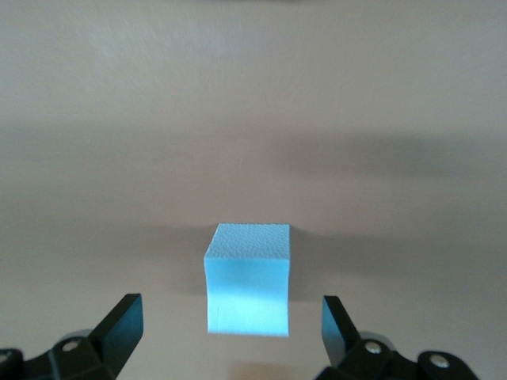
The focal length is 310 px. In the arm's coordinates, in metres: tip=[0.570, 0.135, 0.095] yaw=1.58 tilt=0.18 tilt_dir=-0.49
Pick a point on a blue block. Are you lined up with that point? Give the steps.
Blue block: at (247, 259)
Where the gripper would land: (244, 264)
Gap right in the picture ≈ 0.002 m
Gap up in the picture ≈ 0.003 m
Picture right, in the arm's axes = (cos(yaw), sin(yaw)) = (cos(1.58), sin(1.58)) = (-0.009, 1.000)
Picture up, in the arm's axes = (-sin(yaw), cos(yaw)) = (-1.000, -0.009)
Move = gap right · picture right + gap up · picture up = 0.002 · (-0.009, 1.000) + 0.003 · (-1.000, -0.009) = (-0.003, 0.002) m
New position = tip + move = (0.570, 0.135) + (-0.003, 0.002) = (0.567, 0.137) m
Distance to move = √((-0.003)² + 0.002²) = 0.004 m
Lined up (within 0.02 m)? 0.004 < 0.02, so yes
